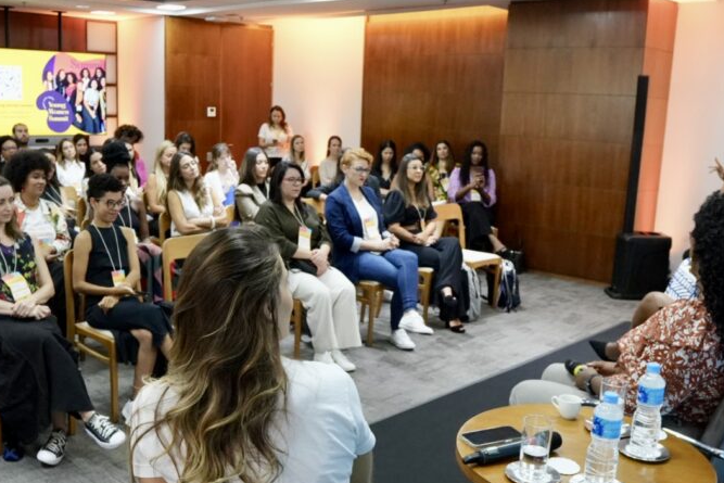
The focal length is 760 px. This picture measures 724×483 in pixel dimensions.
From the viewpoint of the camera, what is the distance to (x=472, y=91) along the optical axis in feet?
31.7

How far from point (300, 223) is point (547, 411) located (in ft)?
8.69

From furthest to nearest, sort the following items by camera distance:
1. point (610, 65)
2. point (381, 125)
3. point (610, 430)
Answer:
point (381, 125) > point (610, 65) > point (610, 430)

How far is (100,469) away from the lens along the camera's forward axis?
334 centimetres

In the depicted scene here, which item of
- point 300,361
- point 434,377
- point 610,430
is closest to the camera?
point 300,361

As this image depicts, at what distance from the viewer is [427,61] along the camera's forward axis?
1004cm

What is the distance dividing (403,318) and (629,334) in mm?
2755

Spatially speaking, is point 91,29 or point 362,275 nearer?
point 362,275

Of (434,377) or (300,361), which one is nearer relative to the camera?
(300,361)

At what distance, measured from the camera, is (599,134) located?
25.6ft

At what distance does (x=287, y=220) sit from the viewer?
4.90m

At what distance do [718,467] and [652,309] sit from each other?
157cm

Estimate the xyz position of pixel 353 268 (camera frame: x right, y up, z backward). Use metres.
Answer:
(-0.07, -0.20, -5.49)

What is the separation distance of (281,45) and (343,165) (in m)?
7.04

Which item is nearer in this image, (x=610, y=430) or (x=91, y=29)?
(x=610, y=430)

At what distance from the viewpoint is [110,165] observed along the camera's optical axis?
571 cm

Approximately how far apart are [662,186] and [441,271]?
3.54m

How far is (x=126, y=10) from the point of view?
10.5 meters

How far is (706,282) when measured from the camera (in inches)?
102

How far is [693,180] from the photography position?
803 centimetres

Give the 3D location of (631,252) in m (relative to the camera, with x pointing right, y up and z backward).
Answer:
(2.53, -0.11, -7.34)

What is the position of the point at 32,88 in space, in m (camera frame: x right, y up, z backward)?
(-4.78, 2.22, -10.83)

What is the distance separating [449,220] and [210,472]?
540cm
